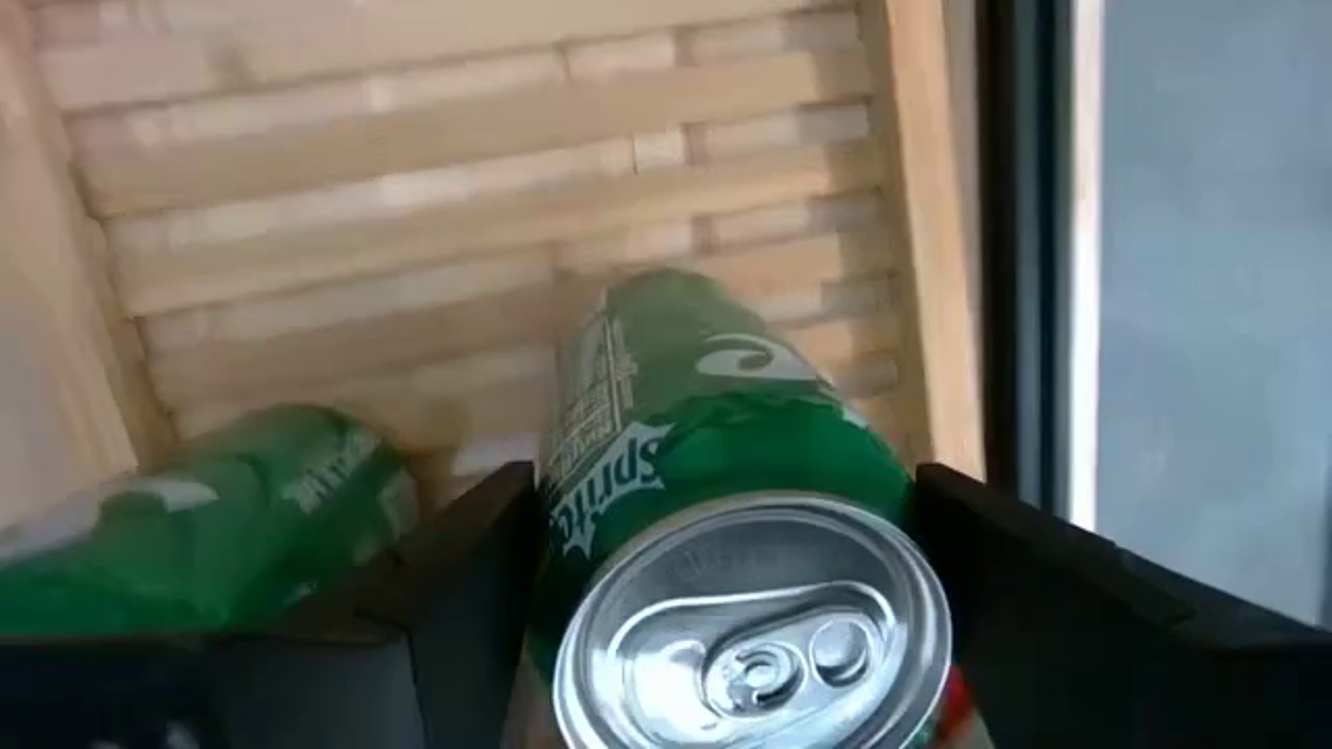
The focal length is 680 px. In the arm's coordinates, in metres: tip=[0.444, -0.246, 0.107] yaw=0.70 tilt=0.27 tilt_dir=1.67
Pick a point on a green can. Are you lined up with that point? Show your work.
Green can: pixel (716, 500)
Going straight down, the gripper lands at: (744, 489)
Error right in the picture ≈ -0.010 m
Error up in the picture ≈ 0.008 m
Picture right, in the arm's axes = (cos(yaw), sin(yaw)) = (cos(0.70), sin(0.70)) = (0.765, 0.644)
Picture up, in the arm's axes = (-sin(yaw), cos(yaw)) = (-0.644, 0.765)
Move = error right × picture right + error up × picture up = -0.010 × (0.765, 0.644) + 0.008 × (-0.644, 0.765) = (-0.013, 0.000) m
New position = tip + move = (0.444, -0.246) + (-0.013, 0.000) = (0.431, -0.246) m
Distance to move = √((-0.013)² + 0.000²) = 0.013 m
Lined up (within 0.02 m)? 0.013 < 0.02, so yes
